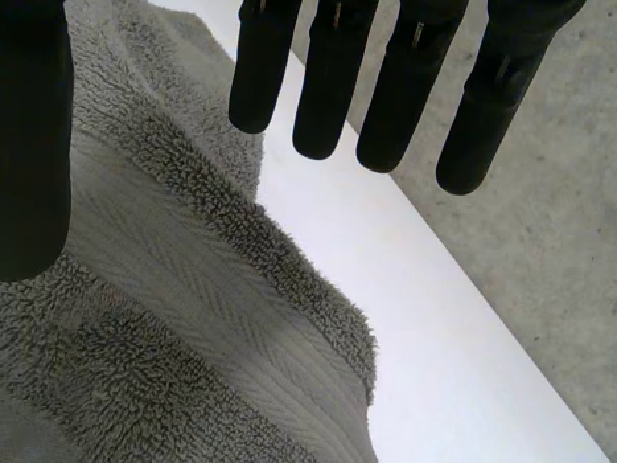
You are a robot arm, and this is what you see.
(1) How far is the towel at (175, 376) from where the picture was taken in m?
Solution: about 0.172 meters
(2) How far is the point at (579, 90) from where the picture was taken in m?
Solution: about 0.566 meters
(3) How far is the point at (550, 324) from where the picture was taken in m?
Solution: about 0.608 meters
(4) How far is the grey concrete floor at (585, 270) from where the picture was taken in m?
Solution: about 0.584 meters
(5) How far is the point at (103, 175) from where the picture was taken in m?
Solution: about 0.167 meters
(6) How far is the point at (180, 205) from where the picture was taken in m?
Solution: about 0.179 meters
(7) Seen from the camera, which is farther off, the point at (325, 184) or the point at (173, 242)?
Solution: the point at (325, 184)
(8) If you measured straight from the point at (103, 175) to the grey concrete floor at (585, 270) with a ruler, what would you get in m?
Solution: about 0.558 meters
